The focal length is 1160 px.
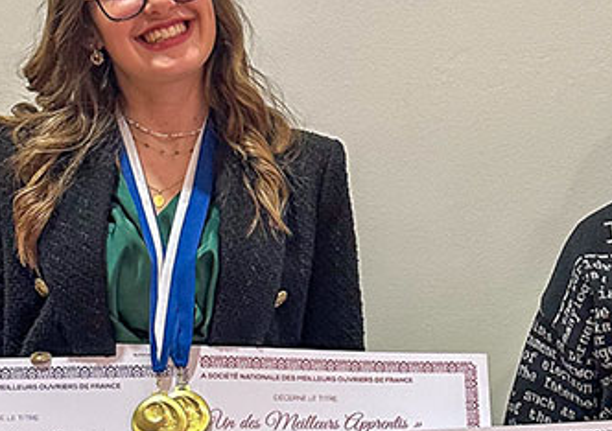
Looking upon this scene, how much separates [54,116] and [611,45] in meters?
0.87

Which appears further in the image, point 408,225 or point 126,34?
point 408,225

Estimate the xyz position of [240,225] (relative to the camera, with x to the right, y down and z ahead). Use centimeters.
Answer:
(-8, 1, 149)

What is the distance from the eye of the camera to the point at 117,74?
5.31ft

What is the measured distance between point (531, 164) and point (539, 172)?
0.02m

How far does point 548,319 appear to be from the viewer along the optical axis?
1.49m

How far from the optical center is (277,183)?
1522mm

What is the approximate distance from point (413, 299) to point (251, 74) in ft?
1.54

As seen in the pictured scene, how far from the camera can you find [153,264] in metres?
1.45

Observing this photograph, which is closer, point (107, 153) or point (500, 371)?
point (107, 153)

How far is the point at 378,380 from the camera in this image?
1.39 metres

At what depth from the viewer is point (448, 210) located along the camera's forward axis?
1891 millimetres

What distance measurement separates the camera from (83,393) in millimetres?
1406

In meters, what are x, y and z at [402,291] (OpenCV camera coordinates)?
(0.16, 0.13, 1.90)

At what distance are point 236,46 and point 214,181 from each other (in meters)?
0.19

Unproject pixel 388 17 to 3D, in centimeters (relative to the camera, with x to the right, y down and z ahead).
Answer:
(13, -32, 190)

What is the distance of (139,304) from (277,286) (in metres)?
0.17

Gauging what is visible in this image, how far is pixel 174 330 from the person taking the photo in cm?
141

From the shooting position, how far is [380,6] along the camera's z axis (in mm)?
1903

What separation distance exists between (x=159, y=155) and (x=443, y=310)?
0.58 m

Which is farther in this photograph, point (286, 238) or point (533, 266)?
point (533, 266)
